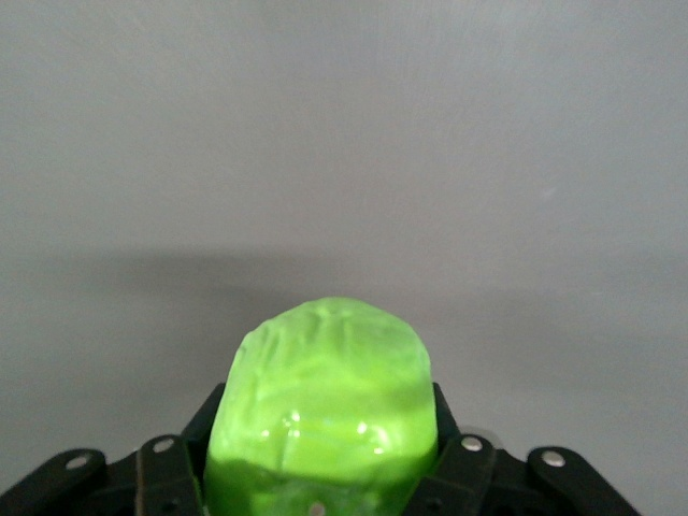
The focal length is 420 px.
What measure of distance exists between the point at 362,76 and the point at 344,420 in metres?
0.22

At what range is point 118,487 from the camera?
10.5 cm

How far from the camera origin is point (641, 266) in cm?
29.9

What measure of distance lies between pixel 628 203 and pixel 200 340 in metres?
0.33

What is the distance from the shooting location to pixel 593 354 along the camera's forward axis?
31.9cm

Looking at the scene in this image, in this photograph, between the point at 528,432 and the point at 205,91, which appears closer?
the point at 205,91

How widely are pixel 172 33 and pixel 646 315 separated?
386mm

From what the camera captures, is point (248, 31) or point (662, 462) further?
point (662, 462)

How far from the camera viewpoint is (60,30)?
0.856ft

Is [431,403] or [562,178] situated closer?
[431,403]

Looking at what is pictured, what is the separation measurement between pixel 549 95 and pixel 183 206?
0.844 ft

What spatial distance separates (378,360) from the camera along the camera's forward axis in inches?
5.59

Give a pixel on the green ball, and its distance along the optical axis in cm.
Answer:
(323,409), 12.5 cm

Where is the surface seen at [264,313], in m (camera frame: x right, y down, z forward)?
(-0.061, 0.040, 0.313)

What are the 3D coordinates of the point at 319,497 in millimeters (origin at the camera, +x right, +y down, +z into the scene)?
(-8, 69, 120)

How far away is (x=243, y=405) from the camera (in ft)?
0.41

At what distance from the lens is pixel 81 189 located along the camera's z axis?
28.9cm

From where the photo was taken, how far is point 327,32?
10.22 inches
